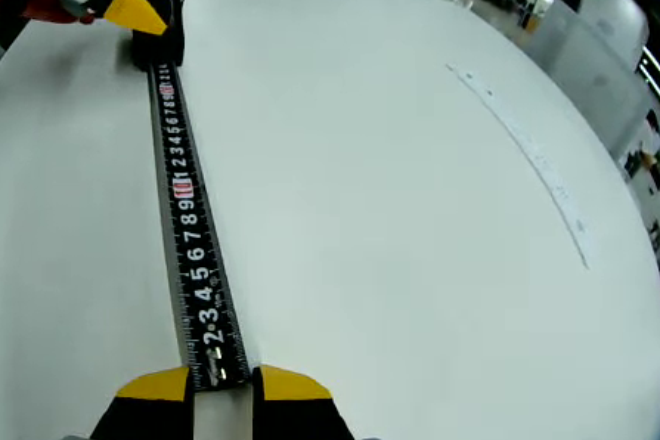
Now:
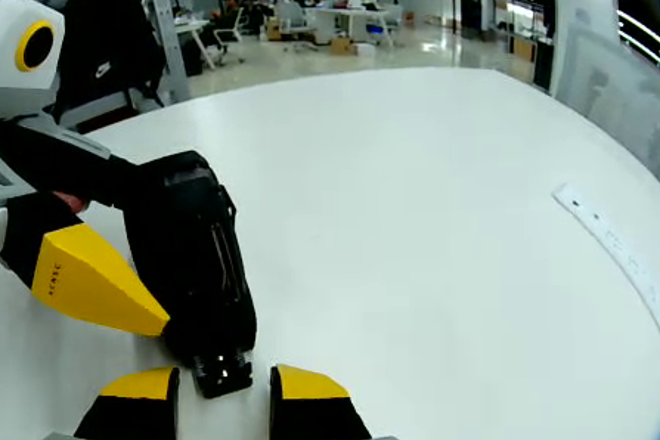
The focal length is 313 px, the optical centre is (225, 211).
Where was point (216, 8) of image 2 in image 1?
out of view
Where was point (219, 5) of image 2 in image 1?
out of view
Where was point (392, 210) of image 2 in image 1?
[296, 32]
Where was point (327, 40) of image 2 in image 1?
out of view
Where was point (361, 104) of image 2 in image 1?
out of view
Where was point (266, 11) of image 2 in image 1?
out of view
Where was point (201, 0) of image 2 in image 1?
out of view
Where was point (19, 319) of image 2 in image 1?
[31, 77]
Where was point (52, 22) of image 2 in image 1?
out of view
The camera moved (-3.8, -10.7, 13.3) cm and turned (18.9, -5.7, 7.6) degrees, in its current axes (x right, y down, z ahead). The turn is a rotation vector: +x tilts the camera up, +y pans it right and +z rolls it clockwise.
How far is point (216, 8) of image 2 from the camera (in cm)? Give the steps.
Same point in image 1: out of view, so can't triangulate
Estimated depth ≈ 495.5 cm
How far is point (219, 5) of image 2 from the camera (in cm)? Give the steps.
Same point in image 1: out of view, so can't triangulate
Estimated depth ≈ 489.6 cm
